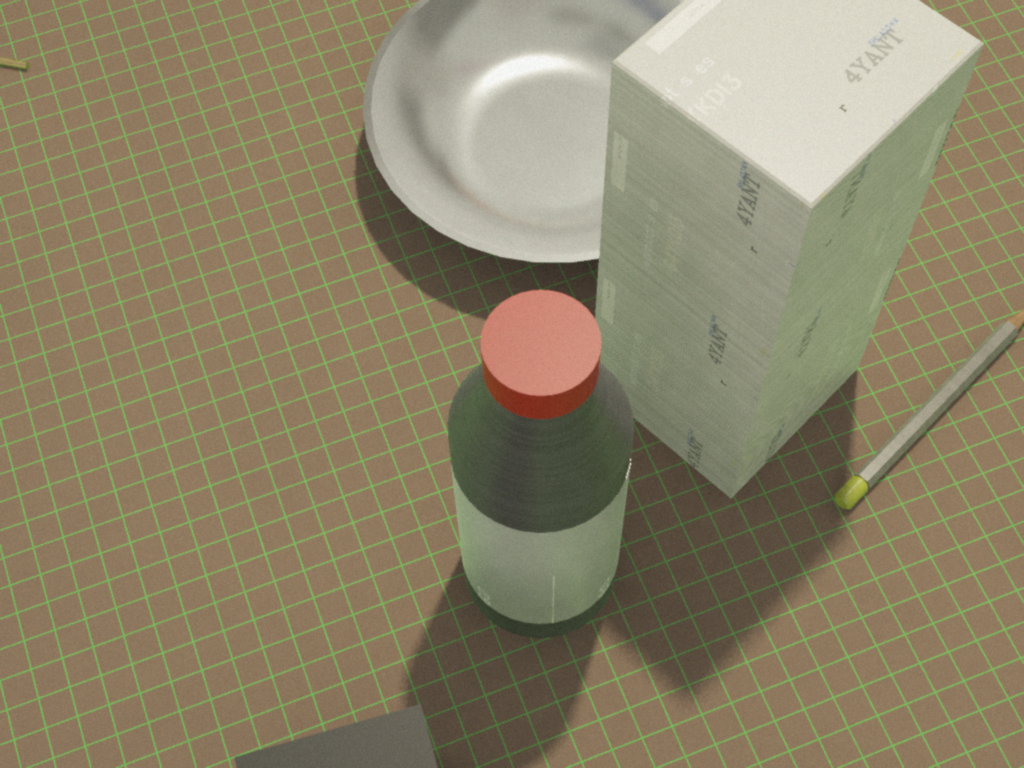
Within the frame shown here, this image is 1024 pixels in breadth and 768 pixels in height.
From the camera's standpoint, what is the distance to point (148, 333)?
56.8cm

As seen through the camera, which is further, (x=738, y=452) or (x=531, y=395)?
(x=738, y=452)

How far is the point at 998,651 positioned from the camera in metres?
0.508

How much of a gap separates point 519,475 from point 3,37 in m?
0.347

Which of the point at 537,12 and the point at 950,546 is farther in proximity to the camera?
the point at 537,12

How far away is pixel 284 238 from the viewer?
0.586m

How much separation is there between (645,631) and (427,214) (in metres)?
0.165

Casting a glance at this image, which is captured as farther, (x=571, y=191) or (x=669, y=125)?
(x=571, y=191)

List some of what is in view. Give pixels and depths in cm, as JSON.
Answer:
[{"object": "bowl", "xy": [503, 118], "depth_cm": 60.5}]

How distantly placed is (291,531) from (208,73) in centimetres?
20.2

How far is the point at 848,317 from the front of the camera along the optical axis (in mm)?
488

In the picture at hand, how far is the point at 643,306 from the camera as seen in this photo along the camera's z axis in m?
0.481

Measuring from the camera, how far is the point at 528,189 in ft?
1.934

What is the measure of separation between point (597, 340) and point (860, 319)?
14.9 cm

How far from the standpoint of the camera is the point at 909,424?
53.9cm

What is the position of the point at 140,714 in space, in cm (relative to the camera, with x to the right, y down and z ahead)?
(-12.0, 10.7, 50.2)

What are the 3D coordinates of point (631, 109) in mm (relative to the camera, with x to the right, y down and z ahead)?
(31, -72, 407)

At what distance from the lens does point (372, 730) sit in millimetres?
444
